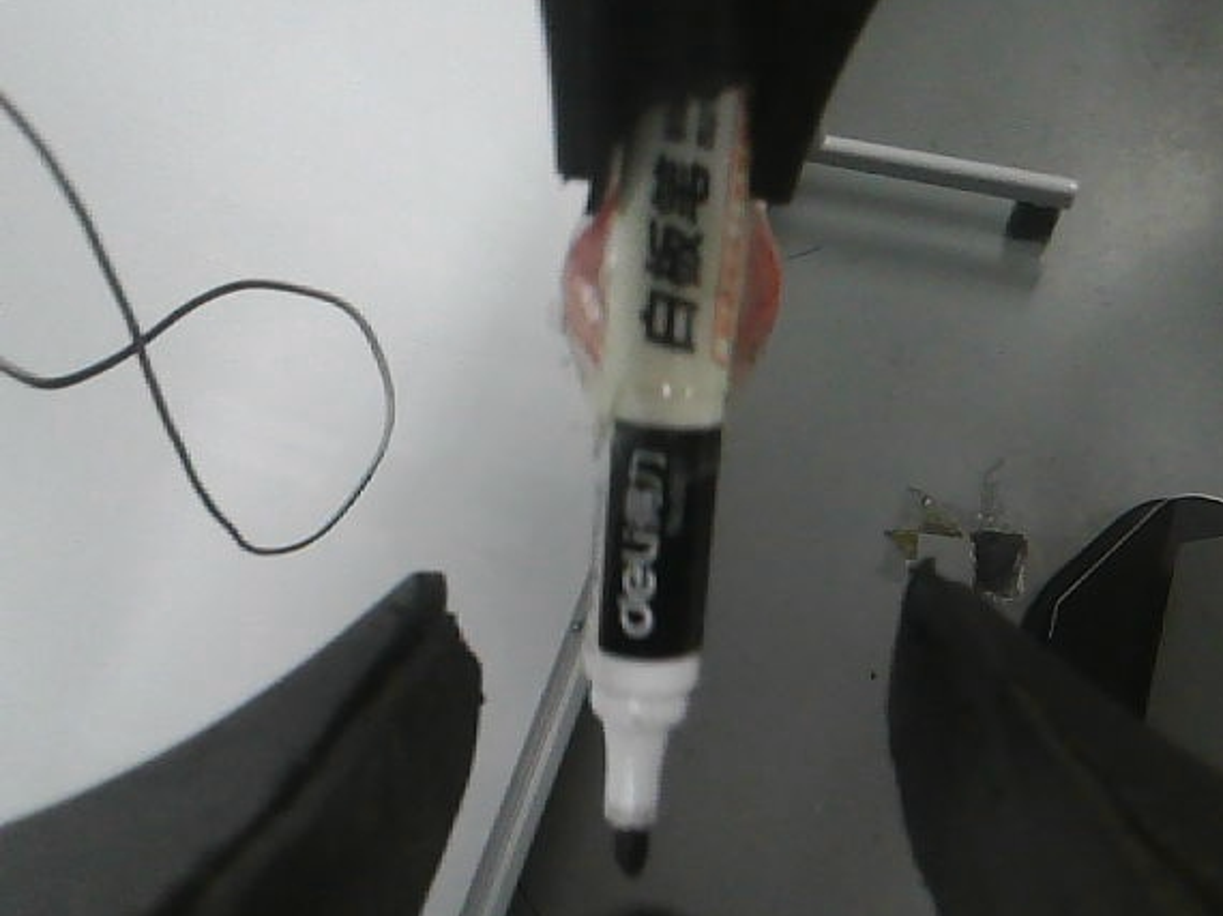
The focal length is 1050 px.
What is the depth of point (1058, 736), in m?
0.084
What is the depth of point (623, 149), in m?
0.117
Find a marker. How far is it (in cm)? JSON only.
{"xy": [674, 262], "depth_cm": 11.9}
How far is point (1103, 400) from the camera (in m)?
1.122
